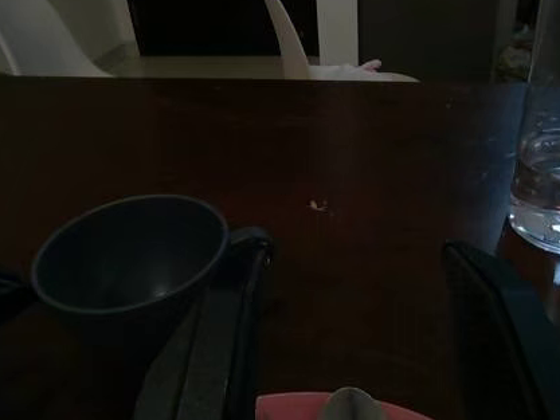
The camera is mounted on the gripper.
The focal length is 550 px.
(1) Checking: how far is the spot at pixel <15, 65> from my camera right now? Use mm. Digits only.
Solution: 1113
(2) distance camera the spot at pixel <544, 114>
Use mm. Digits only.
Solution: 291
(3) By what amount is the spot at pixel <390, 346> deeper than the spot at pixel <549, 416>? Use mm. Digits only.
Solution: 206
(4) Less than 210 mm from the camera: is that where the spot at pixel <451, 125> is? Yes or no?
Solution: no
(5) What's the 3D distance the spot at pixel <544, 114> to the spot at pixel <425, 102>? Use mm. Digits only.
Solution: 250
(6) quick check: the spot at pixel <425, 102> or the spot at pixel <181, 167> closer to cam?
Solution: spot at pixel <181, 167>
